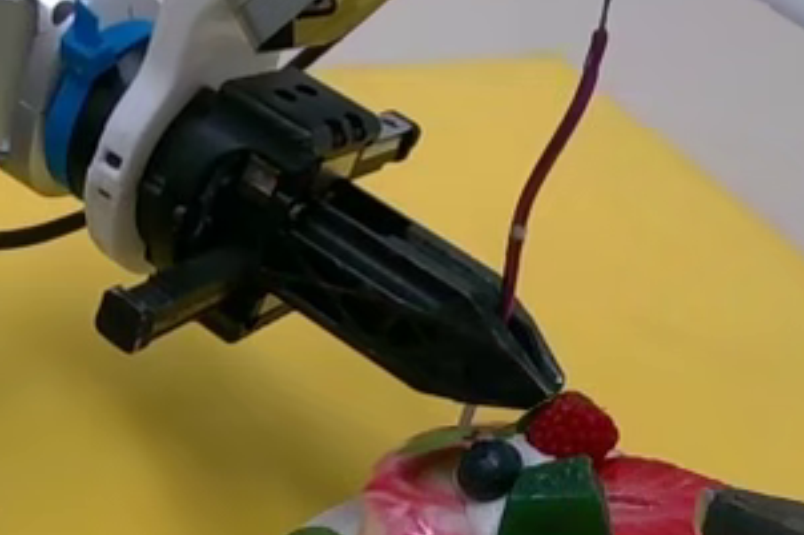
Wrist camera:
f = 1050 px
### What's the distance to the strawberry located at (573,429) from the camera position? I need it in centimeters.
22 centimeters from the camera.

